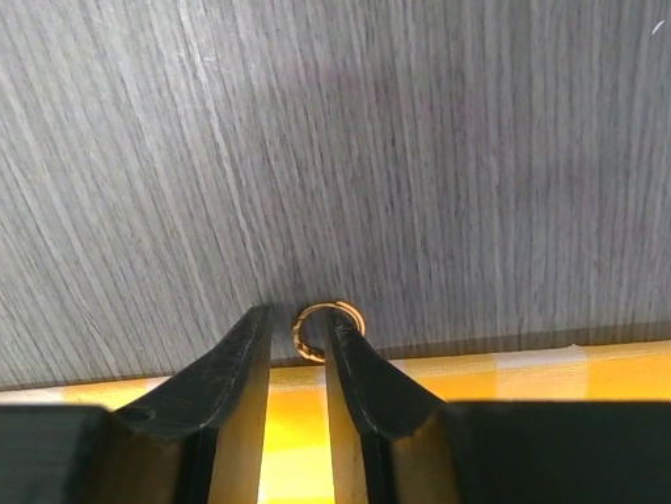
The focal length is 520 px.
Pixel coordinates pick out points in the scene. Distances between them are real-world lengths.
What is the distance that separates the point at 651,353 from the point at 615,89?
0.078 meters

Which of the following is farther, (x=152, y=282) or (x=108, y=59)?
(x=152, y=282)

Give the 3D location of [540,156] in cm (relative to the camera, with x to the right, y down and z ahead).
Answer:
(5.2, -2.4, 13.3)

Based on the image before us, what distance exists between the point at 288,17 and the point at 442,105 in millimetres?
41

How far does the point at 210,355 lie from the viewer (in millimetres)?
103

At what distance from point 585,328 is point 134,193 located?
135 mm

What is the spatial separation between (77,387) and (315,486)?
85 mm

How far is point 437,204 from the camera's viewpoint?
0.137 m

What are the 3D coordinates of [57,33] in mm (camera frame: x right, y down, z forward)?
(-63, -50, 113)

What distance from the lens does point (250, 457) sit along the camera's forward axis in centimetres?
9.7

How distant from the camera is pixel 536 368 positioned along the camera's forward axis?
0.505 feet

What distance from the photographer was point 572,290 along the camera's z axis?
0.151 metres

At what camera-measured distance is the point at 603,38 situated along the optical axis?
121 mm

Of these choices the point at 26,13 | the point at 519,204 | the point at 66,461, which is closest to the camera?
the point at 66,461

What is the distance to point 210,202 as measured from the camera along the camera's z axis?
0.435ft

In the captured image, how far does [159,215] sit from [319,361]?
0.064 meters

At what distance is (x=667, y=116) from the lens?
13.0 centimetres

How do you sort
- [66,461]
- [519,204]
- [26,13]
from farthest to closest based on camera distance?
[519,204]
[26,13]
[66,461]

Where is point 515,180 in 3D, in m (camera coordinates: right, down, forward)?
(0.046, -0.018, 0.135)

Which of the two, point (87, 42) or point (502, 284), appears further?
point (502, 284)

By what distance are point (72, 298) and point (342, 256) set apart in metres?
0.078

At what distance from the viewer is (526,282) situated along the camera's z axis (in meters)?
0.149
